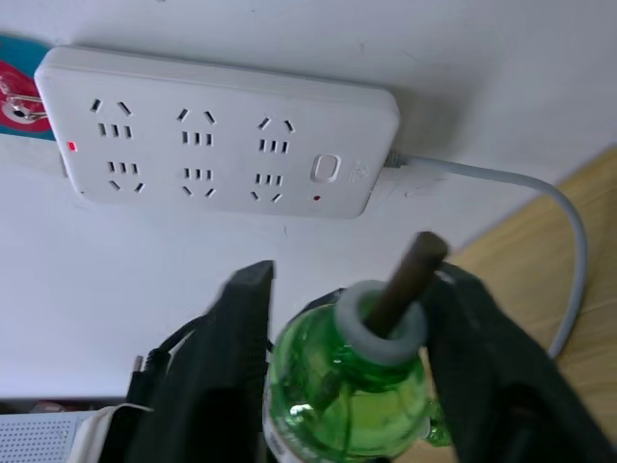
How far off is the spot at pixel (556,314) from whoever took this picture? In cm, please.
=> 29.4 cm
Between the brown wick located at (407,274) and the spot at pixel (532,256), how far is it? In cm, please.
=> 30.6 cm
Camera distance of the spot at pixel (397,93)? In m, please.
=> 0.247 m
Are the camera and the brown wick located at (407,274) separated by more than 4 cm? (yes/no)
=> Yes
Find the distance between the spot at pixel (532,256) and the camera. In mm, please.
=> 321 mm
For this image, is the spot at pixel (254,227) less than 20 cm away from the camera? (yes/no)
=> No
